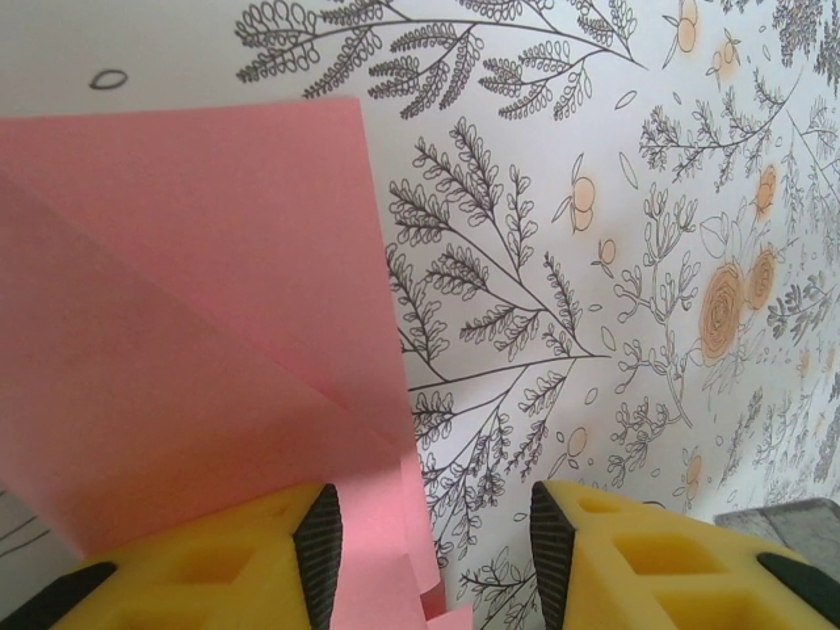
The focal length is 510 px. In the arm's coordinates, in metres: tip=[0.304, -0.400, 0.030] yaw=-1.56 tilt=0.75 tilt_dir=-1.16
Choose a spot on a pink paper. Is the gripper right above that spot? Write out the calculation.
Pink paper: at (217, 292)
Spot straight below the gripper: (395, 479)
Error right in the picture: about -0.032 m
Error up in the picture: about 0.041 m
Picture right, in the arm's axes = (cos(yaw), sin(yaw)) = (cos(-1.56), sin(-1.56)) = (0.011, -1.000)
Picture up, in the arm's axes = (-sin(yaw), cos(yaw)) = (1.000, 0.011)
Move = error right * picture right + error up * picture up = -0.032 * (0.011, -1.000) + 0.041 * (1.000, 0.011) = (0.041, 0.032) m
New position = tip + move = (0.304, -0.400) + (0.041, 0.032) = (0.345, -0.368) m
Length of the move = sqrt(0.041^2 + 0.032^2) = 0.052 m
Lined up (within 0.02 m)? 0.052 >= 0.02, so no
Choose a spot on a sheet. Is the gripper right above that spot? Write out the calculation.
Sheet: at (605, 173)
Spot straight below the gripper: (395, 479)
Error right in the picture: about 0.071 m
Error up in the picture: about 0.062 m
Picture right, in the arm's axes = (cos(yaw), sin(yaw)) = (cos(-1.56), sin(-1.56)) = (0.011, -1.000)
Picture up, in the arm's axes = (-sin(yaw), cos(yaw)) = (1.000, 0.011)
Move = error right * picture right + error up * picture up = 0.071 * (0.011, -1.000) + 0.062 * (1.000, 0.011) = (0.063, -0.070) m
New position = tip + move = (0.304, -0.400) + (0.063, -0.070) = (0.367, -0.470) m
Length of the move = sqrt(0.063^2 + (-0.070)^2) = 0.094 m
Lined up (within 0.02 m)? 0.094 >= 0.02, so no
